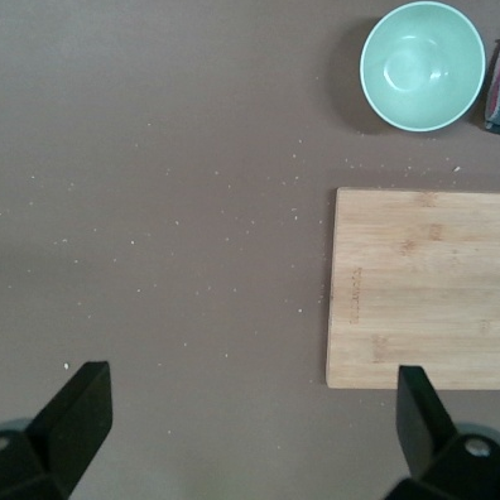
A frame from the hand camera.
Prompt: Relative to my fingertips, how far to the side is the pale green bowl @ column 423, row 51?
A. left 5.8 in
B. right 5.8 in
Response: B

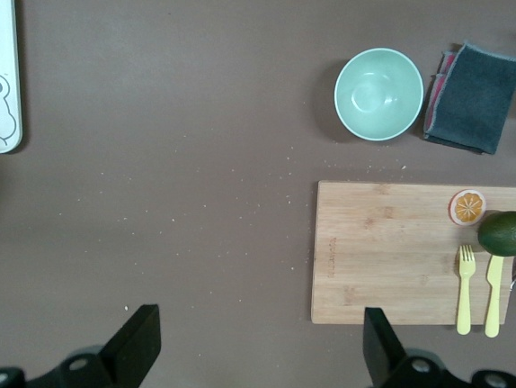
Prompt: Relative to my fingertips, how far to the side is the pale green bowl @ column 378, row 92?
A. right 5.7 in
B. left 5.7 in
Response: A

